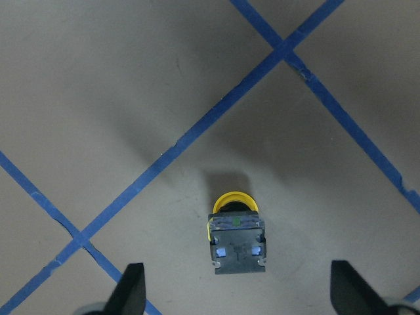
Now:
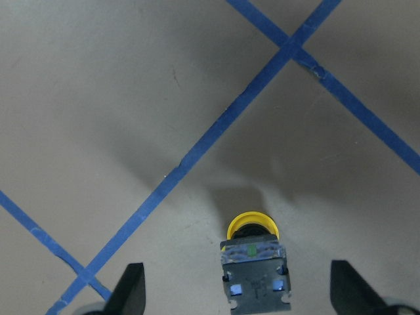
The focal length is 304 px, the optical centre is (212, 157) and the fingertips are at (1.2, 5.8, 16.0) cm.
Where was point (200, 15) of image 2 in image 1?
[205, 11]
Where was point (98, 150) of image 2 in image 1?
[101, 125]
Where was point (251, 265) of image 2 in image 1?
[235, 232]
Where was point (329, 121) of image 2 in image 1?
[311, 118]
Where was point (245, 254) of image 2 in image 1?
[230, 224]
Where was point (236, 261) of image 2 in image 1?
[223, 228]
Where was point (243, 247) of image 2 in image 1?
[228, 219]
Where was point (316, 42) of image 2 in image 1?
[306, 47]
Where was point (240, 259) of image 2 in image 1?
[226, 227]
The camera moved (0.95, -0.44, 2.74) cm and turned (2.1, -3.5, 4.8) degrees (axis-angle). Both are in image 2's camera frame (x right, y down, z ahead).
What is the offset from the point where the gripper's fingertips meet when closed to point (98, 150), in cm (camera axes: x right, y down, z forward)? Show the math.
Match in image 1: (101, 125)
Lens distortion: small
Corrected for the turn = (101, 125) rotated by (-2.1, 3.5, -4.8) degrees = (120, 145)
Shift in x = 120 − 98 = 22 px
Pixels from centre = 120 − 212 = -92 px
Depth = (focal length × move right − pixels from centre × move ahead) ÷ shift = (304 × 0.95 − (-92) × 2.74) ÷ 22 = (288.8 − (-252.08)) ÷ 22 = 540.88 ÷ 22 = 24.6 cm
Right of the camera = (x − centre x) × depth ÷ focal length = (98 − 212) × 24.6 ÷ 304 = -9.2 cm
Down from the camera = (y − centre y) × depth ÷ focal length = (150 − 157) × 24.6 ÷ 304 = -0.6 cm
From the fingertips = (right, down, depth) − fingertips = (-9.2, -0.6, 24.6) − (1.2, 5.8, 16.0) = (-10.4, -6.4, 8.6) cm
Between the fingers? no
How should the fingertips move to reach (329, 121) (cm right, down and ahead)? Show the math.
Match in image 1: (311, 118)
Lens distortion: small
Corrected for the turn = (311, 118) rotated by (-2.1, 3.5, -4.8) degrees = (328, 119)
Shift in y = 119 − 121 = -2 px, too small to triangulate
Estimated depth ≈ 22.0 cm
Right of the camera = (x − centre x) × depth ÷ focal length = (329 − 212) × 22.0 ÷ 304 = 8.5 cm
Down from the camera = (y − centre y) × depth ÷ focal length = (121 − 157) × 22.0 ÷ 304 = -2.6 cm
From the fingertips = (right, down, depth) − fingertips = (8.5, -2.6, 22.0) − (1.2, 5.8, 16.0) = (7.3, -8.4, 6.0) cm
Between the fingers? no
